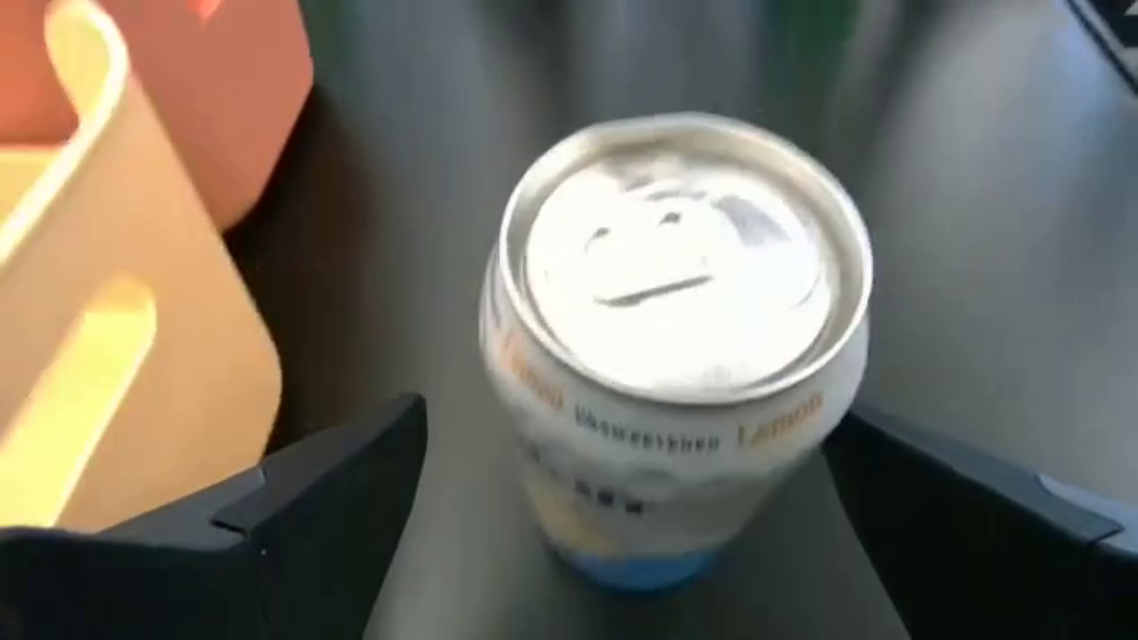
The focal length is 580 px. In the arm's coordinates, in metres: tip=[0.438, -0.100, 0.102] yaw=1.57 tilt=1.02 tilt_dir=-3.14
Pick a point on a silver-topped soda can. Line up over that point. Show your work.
Silver-topped soda can: pixel (673, 322)
Going straight down, the gripper lands at: (627, 424)
Error right in the picture ≈ 0.005 m
Error up in the picture ≈ -0.001 m
Picture right, in the arm's axes = (cos(yaw), sin(yaw)) = (cos(1.57), sin(1.57)) = (0.001, 1.000)
Picture up, in the arm's axes = (-sin(yaw), cos(yaw)) = (-1.000, 0.001)
Move = error right * picture right + error up * picture up = 0.005 * (0.001, 1.000) + (-0.001) * (-1.000, 0.001) = (0.001, 0.005) m
New position = tip + move = (0.438, -0.100) + (0.001, 0.005) = (0.439, -0.095) m
Distance to move = sqrt(0.001^2 + 0.005^2) = 0.005 m
Lined up already (within 0.02 m)? 0.005 < 0.02, so yes
